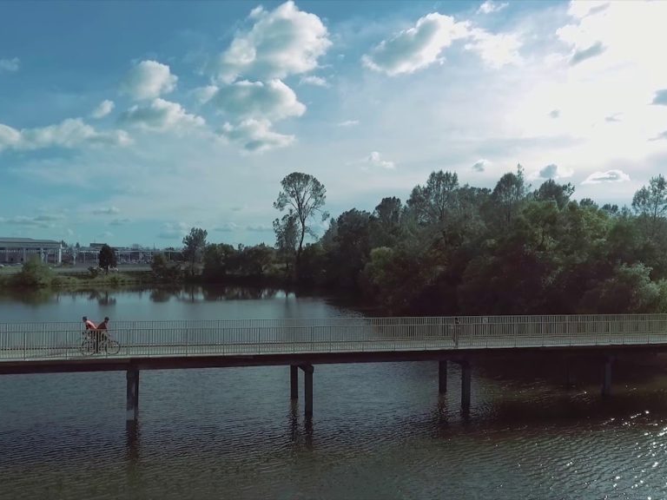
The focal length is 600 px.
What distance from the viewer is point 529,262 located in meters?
52.1

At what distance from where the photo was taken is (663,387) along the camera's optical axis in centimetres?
3372

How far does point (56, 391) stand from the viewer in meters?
31.2

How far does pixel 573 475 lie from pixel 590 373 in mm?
18627

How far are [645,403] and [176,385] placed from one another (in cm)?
2457

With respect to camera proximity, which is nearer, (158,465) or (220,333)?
(158,465)

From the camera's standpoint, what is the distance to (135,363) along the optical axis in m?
25.4

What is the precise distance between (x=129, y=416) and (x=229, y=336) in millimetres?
5581

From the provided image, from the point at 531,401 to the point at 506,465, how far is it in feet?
32.3

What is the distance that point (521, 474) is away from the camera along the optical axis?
68.7ft

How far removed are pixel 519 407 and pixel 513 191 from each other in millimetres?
42505

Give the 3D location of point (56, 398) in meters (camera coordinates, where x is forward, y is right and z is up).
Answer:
(29.92, -13.90, -7.49)

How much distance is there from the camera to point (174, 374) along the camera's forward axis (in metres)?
35.5

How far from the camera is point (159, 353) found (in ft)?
85.5

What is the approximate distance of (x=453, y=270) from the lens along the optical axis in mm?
67350

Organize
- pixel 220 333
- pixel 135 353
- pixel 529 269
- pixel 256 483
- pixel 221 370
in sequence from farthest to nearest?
pixel 529 269
pixel 221 370
pixel 220 333
pixel 135 353
pixel 256 483

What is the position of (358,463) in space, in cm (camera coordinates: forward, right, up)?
(2189, 90, -783)

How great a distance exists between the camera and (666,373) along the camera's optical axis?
37211mm

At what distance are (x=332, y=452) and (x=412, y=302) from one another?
47.8 m

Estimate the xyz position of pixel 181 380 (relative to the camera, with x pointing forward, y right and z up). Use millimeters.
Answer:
(33962, -8677, -7444)

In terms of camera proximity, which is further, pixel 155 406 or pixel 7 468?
pixel 155 406

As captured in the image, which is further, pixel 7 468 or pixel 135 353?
pixel 135 353

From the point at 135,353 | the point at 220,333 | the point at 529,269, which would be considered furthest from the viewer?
the point at 529,269
